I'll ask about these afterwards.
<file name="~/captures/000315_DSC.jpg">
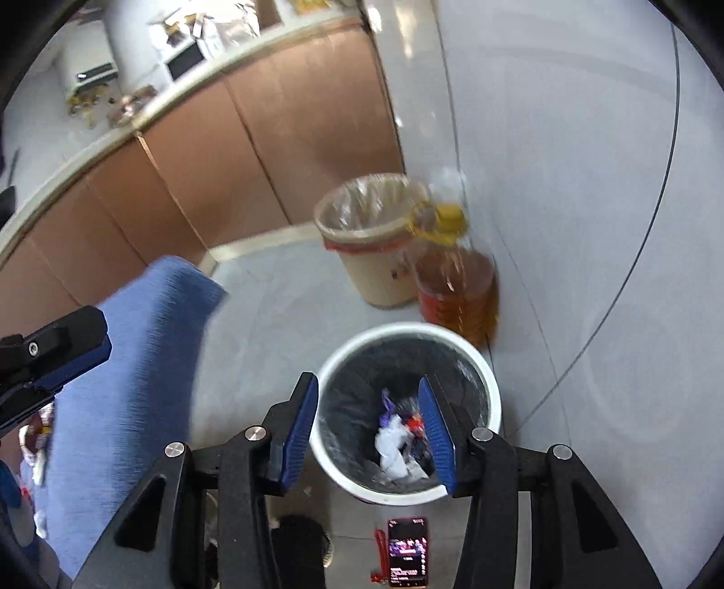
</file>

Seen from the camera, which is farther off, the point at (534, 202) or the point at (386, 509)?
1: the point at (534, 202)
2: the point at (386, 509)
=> 2: the point at (386, 509)
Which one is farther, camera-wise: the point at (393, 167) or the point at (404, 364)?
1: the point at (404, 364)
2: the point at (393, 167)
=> 2: the point at (393, 167)
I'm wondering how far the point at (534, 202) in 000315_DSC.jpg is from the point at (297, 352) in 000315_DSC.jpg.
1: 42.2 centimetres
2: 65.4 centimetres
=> 2: 65.4 centimetres
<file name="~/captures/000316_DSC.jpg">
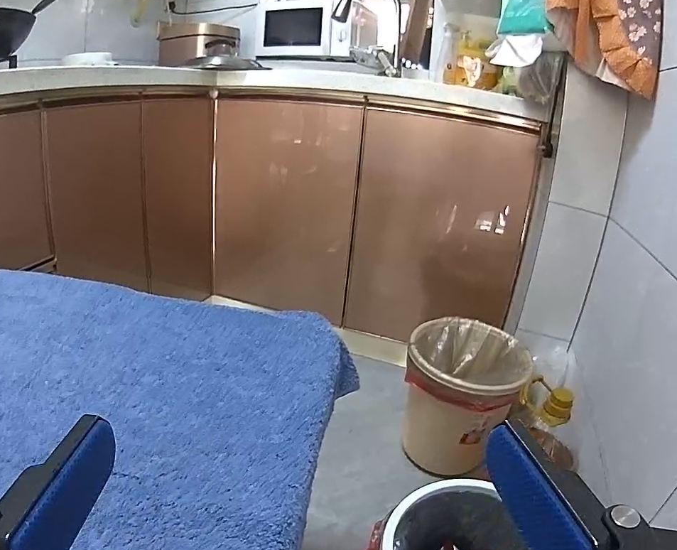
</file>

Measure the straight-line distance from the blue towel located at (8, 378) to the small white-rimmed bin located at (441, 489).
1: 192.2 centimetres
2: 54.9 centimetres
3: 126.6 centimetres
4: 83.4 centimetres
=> 2: 54.9 centimetres
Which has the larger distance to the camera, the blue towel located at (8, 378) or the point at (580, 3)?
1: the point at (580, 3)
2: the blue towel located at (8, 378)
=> 1: the point at (580, 3)
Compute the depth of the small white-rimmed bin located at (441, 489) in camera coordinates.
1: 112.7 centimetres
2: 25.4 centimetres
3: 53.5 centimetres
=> 3: 53.5 centimetres
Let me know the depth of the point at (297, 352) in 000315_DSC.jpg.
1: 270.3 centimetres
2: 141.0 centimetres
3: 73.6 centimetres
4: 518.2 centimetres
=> 3: 73.6 centimetres
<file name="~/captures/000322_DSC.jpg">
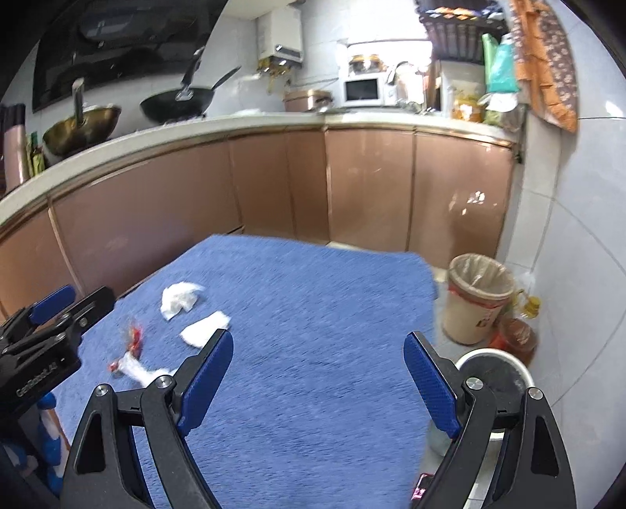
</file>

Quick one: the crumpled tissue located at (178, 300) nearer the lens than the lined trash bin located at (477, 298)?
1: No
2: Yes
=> 2: Yes
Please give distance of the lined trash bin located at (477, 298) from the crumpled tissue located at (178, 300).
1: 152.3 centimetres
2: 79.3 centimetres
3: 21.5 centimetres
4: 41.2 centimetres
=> 2: 79.3 centimetres
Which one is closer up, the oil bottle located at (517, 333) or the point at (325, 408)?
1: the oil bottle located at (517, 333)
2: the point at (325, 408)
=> 2: the point at (325, 408)
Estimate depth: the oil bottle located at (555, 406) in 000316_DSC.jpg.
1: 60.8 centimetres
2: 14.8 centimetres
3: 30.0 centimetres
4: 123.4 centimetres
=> 1: 60.8 centimetres
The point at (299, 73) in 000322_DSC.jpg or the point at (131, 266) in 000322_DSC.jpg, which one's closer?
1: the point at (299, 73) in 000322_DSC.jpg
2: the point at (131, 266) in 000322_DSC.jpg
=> 2: the point at (131, 266) in 000322_DSC.jpg
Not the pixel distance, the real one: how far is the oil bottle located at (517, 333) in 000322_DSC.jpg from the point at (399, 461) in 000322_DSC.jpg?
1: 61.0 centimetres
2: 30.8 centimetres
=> 1: 61.0 centimetres
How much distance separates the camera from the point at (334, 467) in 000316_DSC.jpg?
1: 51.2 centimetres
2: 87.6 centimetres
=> 2: 87.6 centimetres
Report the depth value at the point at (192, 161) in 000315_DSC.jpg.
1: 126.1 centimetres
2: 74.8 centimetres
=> 2: 74.8 centimetres
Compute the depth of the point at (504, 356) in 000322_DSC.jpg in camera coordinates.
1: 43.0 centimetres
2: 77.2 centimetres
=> 1: 43.0 centimetres
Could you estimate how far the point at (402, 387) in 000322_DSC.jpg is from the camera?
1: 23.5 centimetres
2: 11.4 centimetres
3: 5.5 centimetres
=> 1: 23.5 centimetres
